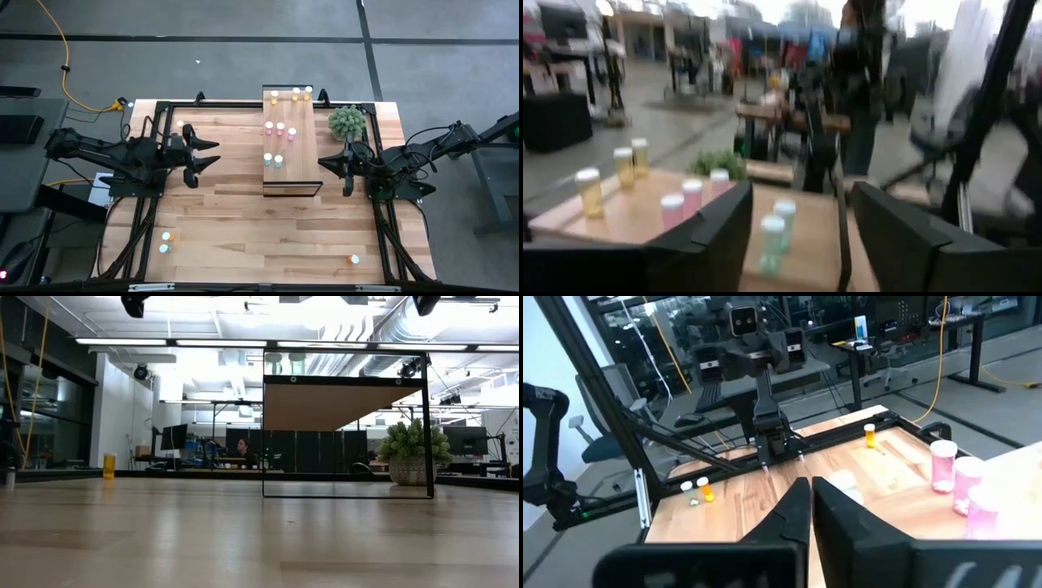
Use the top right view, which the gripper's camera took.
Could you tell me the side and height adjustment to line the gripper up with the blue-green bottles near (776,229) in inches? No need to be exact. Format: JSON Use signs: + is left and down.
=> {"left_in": 1, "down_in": 5}
